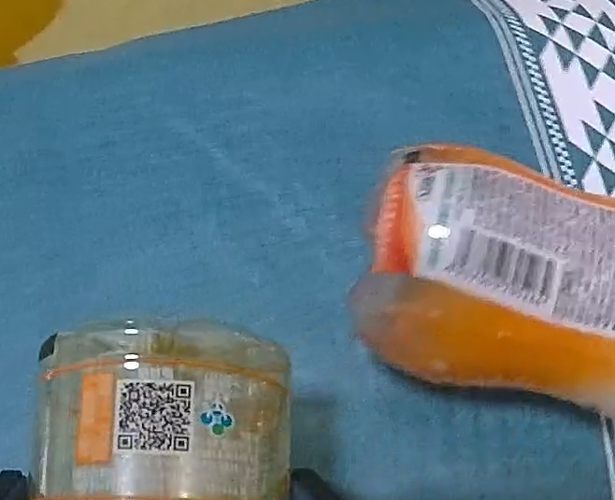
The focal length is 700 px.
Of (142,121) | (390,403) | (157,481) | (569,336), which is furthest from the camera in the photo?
(142,121)

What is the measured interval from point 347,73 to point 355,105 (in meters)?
0.014

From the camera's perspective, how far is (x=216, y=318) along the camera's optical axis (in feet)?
0.690

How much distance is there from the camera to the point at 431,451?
0.188 meters

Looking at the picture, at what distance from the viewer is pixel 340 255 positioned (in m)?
0.215

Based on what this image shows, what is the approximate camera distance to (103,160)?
238mm

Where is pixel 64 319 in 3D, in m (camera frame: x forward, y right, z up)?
(0.214, -0.078, -0.022)

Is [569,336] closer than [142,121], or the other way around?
[569,336]

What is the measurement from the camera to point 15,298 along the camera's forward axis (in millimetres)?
218

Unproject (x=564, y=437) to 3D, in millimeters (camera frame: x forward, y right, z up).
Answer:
(186, 76, -51)

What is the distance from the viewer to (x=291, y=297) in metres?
0.211

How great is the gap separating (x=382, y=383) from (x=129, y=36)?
1.286 ft

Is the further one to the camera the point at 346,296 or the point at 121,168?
the point at 121,168

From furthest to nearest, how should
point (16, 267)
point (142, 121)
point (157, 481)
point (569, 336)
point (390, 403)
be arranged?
point (142, 121), point (16, 267), point (390, 403), point (569, 336), point (157, 481)

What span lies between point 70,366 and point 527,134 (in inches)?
6.77

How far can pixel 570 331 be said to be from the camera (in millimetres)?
148

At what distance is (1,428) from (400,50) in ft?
0.624

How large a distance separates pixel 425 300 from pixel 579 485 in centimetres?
8.0

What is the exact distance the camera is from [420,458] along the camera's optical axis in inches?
7.41

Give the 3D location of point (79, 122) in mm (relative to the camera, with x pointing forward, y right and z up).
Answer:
(247, -83, 49)

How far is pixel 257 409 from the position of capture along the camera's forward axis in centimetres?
12.2

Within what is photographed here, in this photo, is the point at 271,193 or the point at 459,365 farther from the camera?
the point at 271,193

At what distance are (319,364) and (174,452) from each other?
0.310 ft
